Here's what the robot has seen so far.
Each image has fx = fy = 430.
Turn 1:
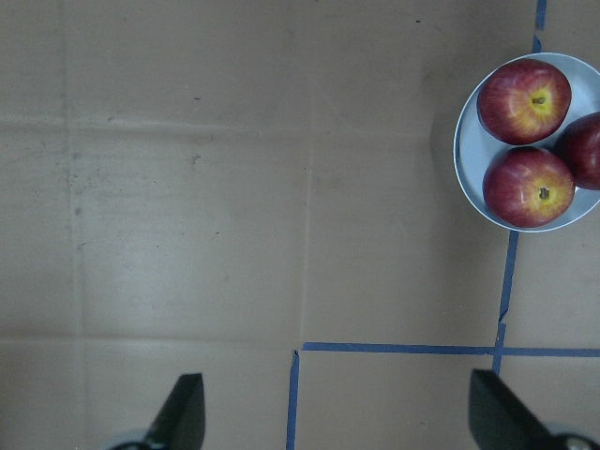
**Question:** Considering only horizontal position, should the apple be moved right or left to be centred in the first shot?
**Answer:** Left.

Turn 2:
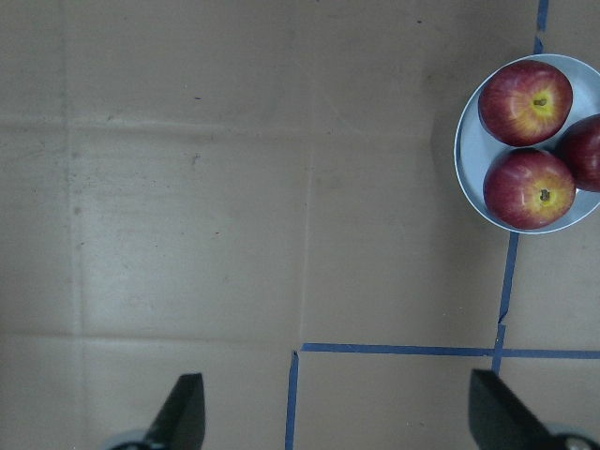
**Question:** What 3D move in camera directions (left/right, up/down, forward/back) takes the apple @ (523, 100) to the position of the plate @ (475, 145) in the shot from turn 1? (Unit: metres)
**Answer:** 0.016 metres left / 0.028 metres down / 0.069 metres forward.

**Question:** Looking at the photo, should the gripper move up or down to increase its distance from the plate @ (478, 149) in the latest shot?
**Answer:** Down.

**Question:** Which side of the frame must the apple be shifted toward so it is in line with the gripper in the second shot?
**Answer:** Left.

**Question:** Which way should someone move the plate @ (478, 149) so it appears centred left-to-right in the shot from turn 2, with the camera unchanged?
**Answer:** Left.

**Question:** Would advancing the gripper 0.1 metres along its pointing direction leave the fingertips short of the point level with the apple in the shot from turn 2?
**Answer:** Yes.

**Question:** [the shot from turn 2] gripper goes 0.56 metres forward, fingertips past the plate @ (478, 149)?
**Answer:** Yes.

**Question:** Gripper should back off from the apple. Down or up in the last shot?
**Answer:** Down.

